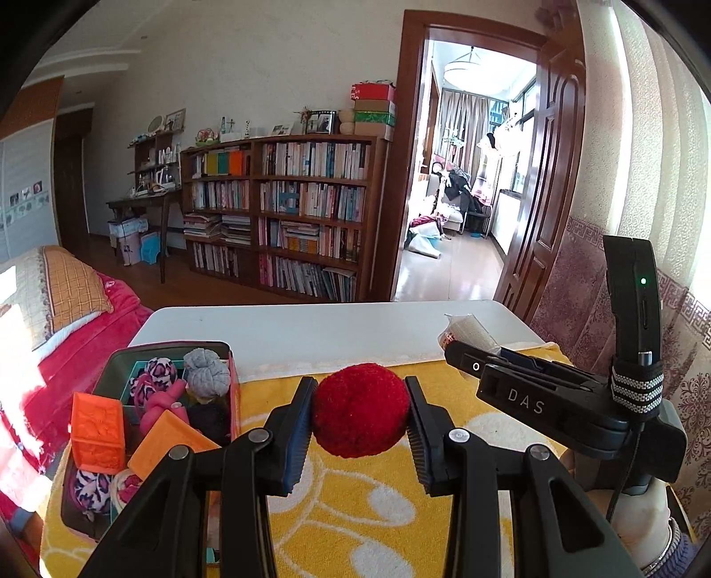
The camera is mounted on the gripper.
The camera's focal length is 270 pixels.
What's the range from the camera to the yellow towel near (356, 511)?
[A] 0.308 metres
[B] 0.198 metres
[B]
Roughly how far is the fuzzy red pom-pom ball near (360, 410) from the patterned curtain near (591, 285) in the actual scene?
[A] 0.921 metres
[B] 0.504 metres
[A]
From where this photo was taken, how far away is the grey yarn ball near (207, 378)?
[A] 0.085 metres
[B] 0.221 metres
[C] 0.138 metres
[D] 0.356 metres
[B]
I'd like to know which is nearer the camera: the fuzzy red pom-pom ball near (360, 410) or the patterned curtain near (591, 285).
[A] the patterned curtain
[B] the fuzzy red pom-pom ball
[B]
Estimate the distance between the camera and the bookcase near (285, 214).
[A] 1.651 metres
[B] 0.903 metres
[A]
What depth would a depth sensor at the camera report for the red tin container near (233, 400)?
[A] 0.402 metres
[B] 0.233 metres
[B]
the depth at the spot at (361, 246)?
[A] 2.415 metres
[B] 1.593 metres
[B]
